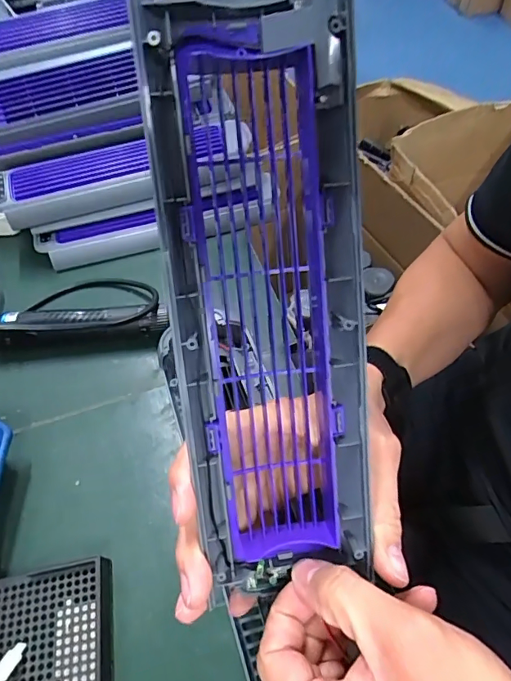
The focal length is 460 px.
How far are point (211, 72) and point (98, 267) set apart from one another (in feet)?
1.35

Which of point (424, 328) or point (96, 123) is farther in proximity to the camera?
point (96, 123)

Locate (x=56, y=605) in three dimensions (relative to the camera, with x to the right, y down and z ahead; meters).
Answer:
(-0.145, 0.193, 0.338)

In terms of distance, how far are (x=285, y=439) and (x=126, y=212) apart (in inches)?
15.95

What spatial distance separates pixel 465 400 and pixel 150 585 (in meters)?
0.38

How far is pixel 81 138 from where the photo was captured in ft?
1.79

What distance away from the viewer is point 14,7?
3.381 feet

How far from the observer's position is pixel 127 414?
440mm

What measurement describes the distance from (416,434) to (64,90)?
0.57 meters

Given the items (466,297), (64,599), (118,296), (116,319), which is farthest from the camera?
(118,296)

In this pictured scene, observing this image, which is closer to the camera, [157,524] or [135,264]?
[157,524]

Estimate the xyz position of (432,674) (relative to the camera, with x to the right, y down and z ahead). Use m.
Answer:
(0.068, 0.129, 0.183)

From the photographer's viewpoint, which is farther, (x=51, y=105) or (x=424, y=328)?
(x=51, y=105)

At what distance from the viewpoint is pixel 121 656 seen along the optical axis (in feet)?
1.07

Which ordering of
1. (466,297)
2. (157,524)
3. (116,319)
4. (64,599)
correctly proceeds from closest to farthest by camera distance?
(64,599) < (157,524) < (466,297) < (116,319)

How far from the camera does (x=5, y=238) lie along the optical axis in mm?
599

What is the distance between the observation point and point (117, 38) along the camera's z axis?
0.60m

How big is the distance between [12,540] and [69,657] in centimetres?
10.1

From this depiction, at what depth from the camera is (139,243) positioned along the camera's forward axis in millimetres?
564

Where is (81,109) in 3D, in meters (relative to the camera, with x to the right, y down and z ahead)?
(-0.211, -0.279, 0.552)

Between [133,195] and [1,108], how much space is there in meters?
0.18

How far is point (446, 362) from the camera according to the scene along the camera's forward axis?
0.42m

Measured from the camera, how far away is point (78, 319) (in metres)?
0.47
